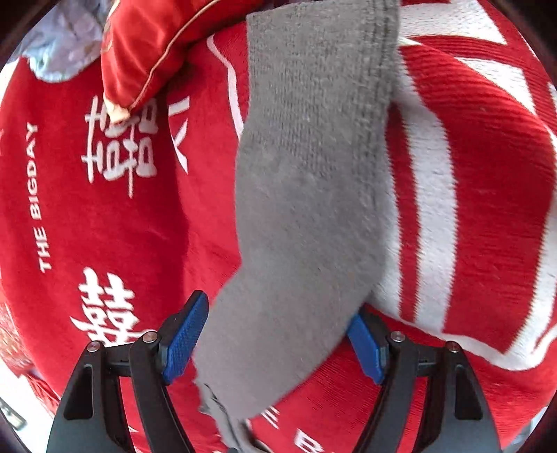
what depth is the spot at (110, 131) at
Give it in mm. Roughly is fine. Digits only. Answer: 197
I'm wondering how far the spot at (148, 326) is from the spot at (146, 238). Give it in mm. Roughly is fine. Digits only. Answer: 165
Given the spot at (383, 331) and the spot at (149, 300), return the one closer to the camera. Answer: spot at (383, 331)
I'd like the distance from the camera to the spot at (203, 306). Give it in mm. Roughly is fine. Digits only. Answer: 103
Is the spot at (148, 326) at a shallower depth than the spot at (131, 242)? Answer: No.
From the spot at (203, 306), how far is the spot at (131, 242)? Give it in mm. Roughly is fine. Digits only. Answer: 242
